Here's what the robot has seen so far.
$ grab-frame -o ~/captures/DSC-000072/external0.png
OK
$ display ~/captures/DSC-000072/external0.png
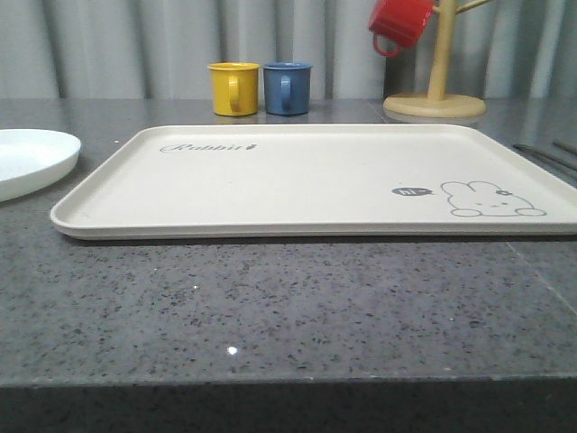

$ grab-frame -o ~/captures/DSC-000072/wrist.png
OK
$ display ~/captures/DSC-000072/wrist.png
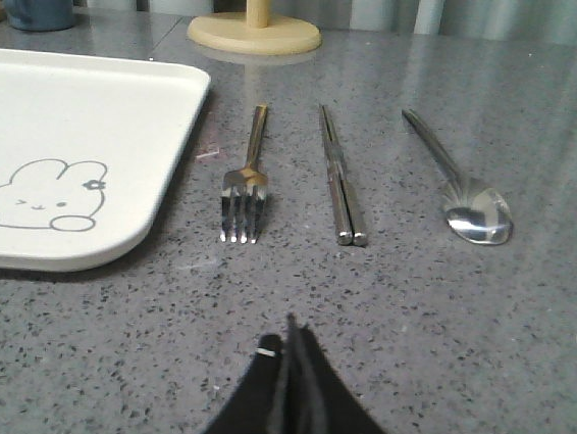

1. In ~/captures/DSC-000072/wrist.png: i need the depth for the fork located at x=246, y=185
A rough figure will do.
26 cm.
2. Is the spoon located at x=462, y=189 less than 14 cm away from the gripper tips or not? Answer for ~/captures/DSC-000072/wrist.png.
No.
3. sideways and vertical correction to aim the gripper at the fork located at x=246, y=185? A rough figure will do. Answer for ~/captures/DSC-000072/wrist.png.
Left by 2 cm and up by 0 cm.
